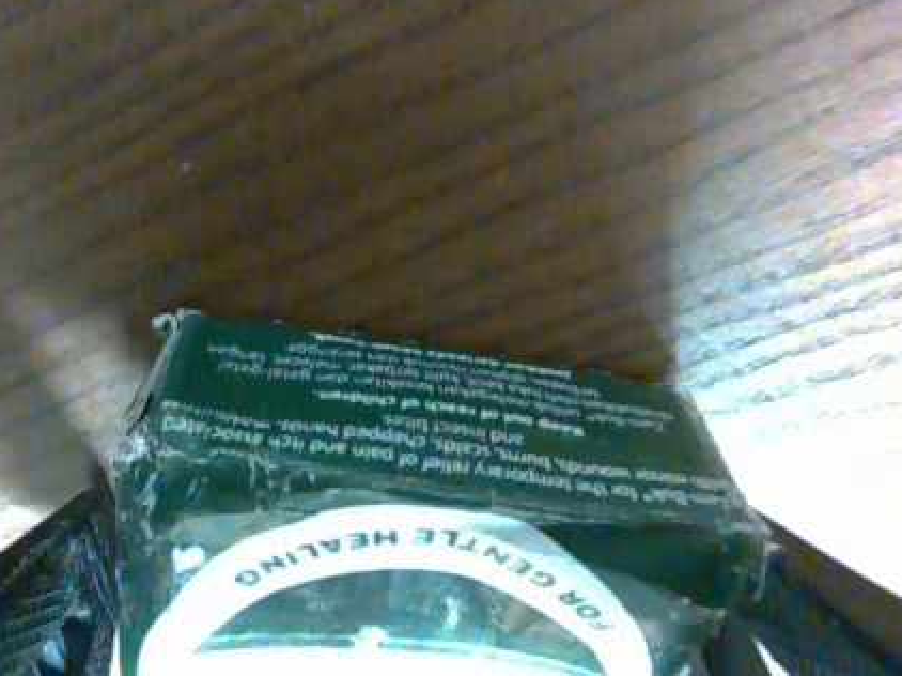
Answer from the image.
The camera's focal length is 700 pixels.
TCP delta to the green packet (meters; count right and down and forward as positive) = +0.005, -0.025, -0.021
